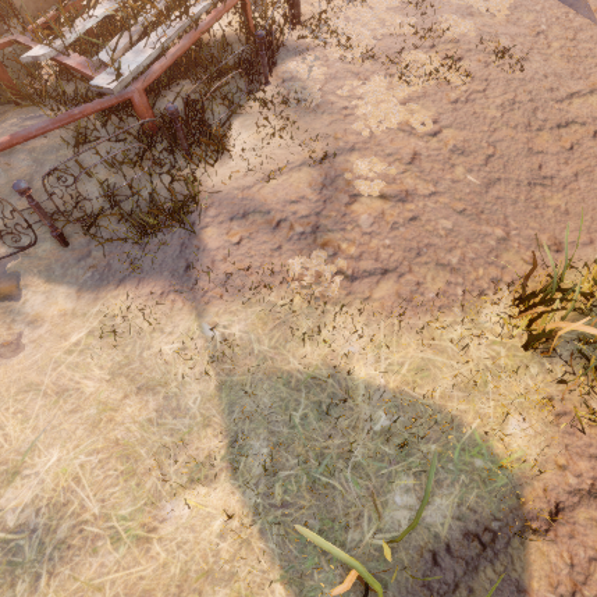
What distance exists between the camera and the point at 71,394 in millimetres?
4580

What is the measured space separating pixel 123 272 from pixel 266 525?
3.42m

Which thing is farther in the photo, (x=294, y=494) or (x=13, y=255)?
(x=13, y=255)

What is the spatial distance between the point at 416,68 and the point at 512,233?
3.49 metres

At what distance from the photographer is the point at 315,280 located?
5.15 m

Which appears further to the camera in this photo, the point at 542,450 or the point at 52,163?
the point at 52,163

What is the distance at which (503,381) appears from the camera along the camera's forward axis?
14.1 feet

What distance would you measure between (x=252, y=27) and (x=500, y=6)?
193 inches

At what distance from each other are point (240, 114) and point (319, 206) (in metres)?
2.31

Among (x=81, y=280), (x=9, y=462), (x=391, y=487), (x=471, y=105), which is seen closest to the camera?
(x=391, y=487)

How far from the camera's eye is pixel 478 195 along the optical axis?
19.0 feet

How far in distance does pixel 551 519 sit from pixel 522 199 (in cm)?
409

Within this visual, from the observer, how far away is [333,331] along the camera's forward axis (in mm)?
4735

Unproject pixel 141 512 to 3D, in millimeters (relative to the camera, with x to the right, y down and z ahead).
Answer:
(-1339, 1858, 3798)

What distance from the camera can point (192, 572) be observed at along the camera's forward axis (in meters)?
3.47

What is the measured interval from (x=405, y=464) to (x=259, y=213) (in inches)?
138

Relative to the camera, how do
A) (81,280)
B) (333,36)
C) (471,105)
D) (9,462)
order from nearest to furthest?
1. (9,462)
2. (81,280)
3. (471,105)
4. (333,36)

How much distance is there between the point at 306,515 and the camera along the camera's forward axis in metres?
3.61

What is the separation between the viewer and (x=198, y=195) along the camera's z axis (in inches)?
230

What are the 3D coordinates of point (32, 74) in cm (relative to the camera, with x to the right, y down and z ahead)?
(-435, -365, 816)

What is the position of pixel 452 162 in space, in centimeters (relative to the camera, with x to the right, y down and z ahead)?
(211, -181, 604)

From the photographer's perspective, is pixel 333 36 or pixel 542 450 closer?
pixel 542 450

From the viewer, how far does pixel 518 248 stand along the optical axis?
538 centimetres
